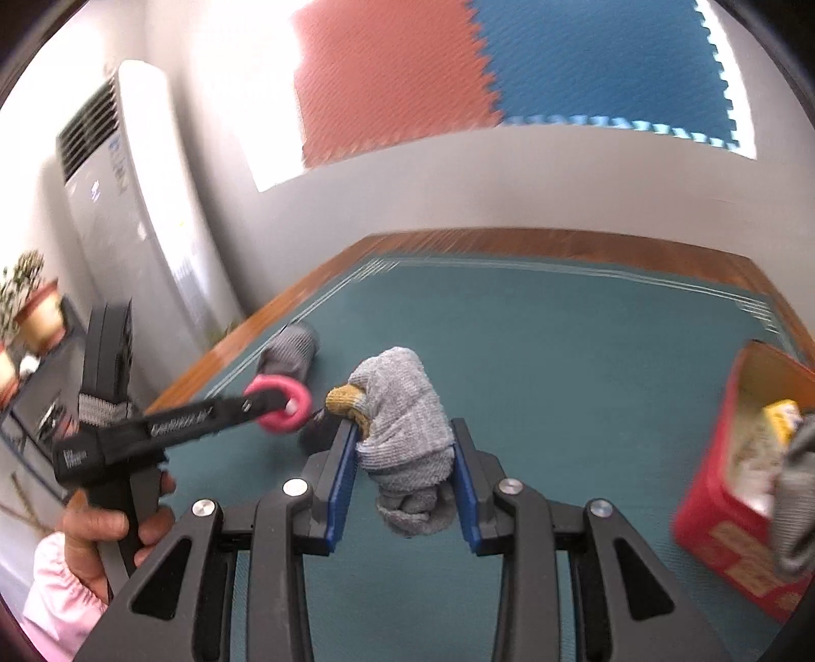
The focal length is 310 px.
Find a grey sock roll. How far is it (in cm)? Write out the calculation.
Pixel: (404, 433)
Edge pixels: (360, 467), (449, 422)
Size in pixels = sqrt((449 - 360)^2 + (467 - 422)^2) = 100 px
Physical size ≈ 3.2 cm
Depth = focal length * physical size / size in pixels = 310 * 3.2 / 100 = 9.9 cm
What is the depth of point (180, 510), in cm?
21.0
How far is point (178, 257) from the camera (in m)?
0.826
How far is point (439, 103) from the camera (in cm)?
54.2
